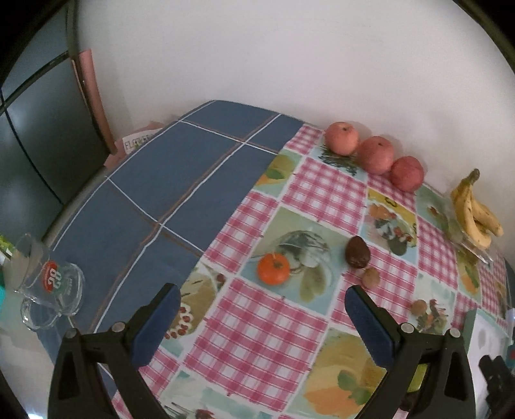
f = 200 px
Printed on a clear overhead transparency and flipped over, which side of the tangerine at (274,268) would the dark avocado show up on, right or left?
=> left
Would a hand coming straight in from the left edge of the frame pass the tangerine at (274,268)'s horizontal position before reaching the dark avocado's?
=> yes
